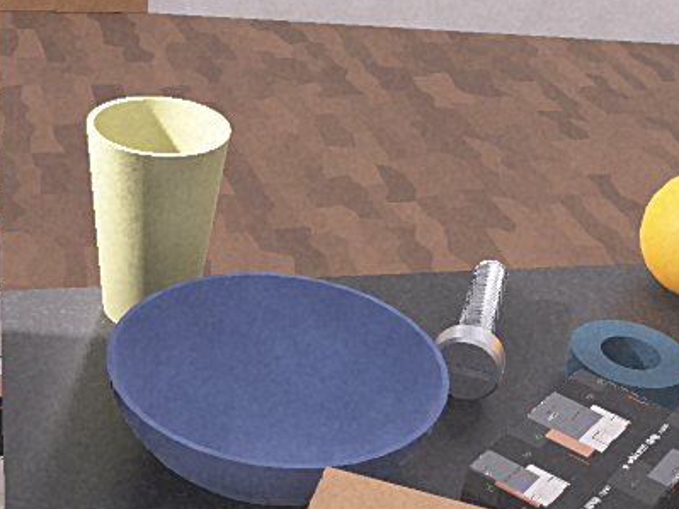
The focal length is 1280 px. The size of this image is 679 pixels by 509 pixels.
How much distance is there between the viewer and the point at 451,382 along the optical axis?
65.4 centimetres

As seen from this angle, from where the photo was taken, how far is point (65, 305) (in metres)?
0.692

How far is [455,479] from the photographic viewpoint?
60.3cm

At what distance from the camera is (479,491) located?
1.733 feet

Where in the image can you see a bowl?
(274,383)

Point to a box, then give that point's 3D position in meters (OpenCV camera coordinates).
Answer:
(589, 496), at (0.101, 0.098, 0.520)

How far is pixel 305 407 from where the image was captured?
63.0cm

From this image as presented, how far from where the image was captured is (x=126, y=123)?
2.214 feet

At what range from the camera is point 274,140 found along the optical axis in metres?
2.811

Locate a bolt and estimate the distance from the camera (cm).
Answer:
(475, 337), 64.2 cm
